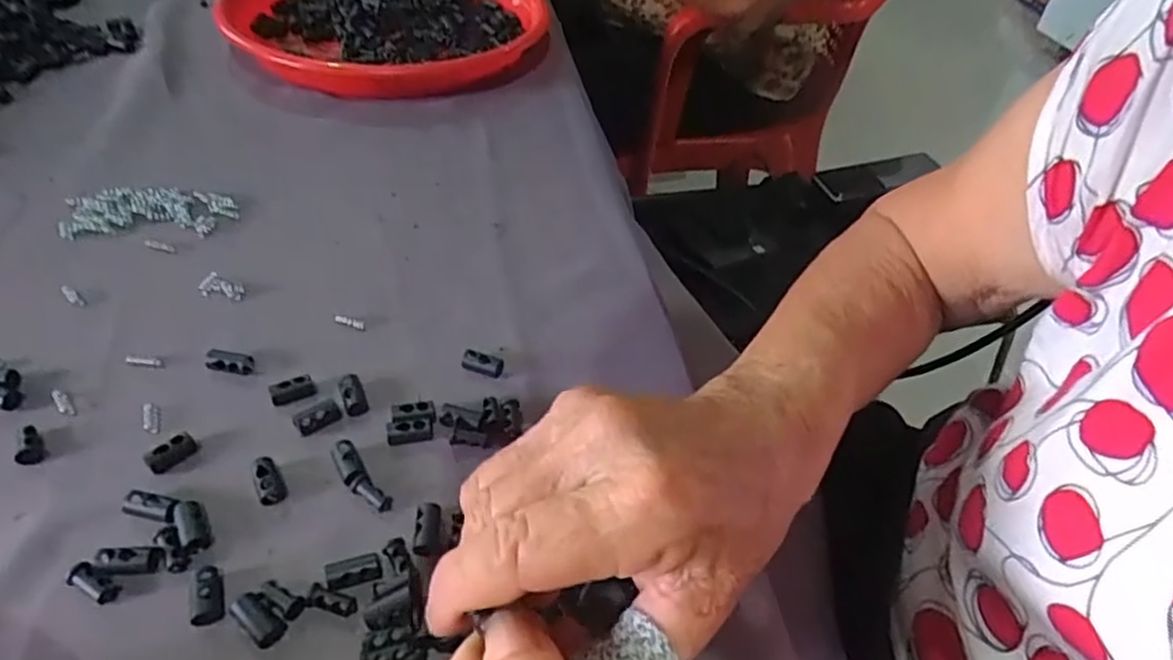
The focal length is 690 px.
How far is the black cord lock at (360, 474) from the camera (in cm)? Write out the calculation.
Opposite edges: (336, 442), (385, 511)
Physical size ≈ 3.4 cm
Size in pixels = sqrt((385 - 336)^2 + (511 - 442)^2) = 85 px
Distance from the camera = focal length * physical size / size in pixels = 690 * 3.4 / 85 = 27.6 cm
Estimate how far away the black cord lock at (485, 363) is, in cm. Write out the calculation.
Opposite edges: (462, 357), (503, 369)
Physical size ≈ 2.0 cm
Size in pixels = sqrt((503 - 462)^2 + (369 - 357)^2) = 43 px
Distance from the camera = focal length * physical size / size in pixels = 690 * 2.0 / 43 = 32.1 cm
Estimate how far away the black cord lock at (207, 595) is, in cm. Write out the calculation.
Opposite edges: (208, 565), (208, 625)
Physical size ≈ 2.1 cm
Size in pixels = 625 - 565 = 60 px
Distance from the camera = focal length * physical size / size in pixels = 690 * 2.1 / 60 = 24.1 cm
